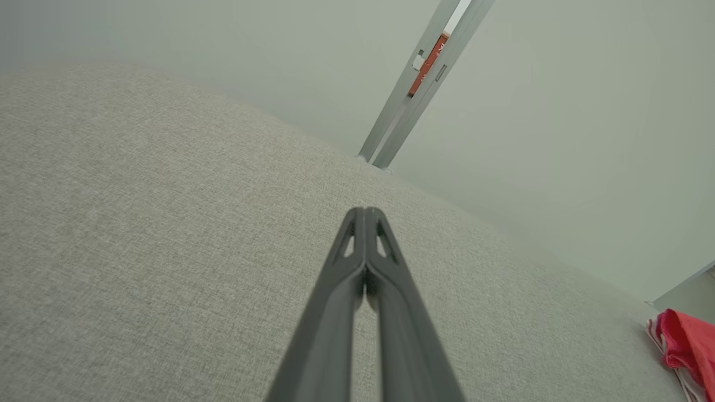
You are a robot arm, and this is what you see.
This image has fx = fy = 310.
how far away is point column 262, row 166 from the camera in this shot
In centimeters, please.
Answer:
31.2cm
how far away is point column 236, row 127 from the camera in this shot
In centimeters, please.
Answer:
35.4cm
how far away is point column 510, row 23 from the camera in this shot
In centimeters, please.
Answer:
57.9cm
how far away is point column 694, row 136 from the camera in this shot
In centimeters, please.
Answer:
66.4cm
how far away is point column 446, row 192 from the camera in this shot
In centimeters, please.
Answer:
79.1cm
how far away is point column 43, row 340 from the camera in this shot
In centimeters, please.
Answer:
14.0cm
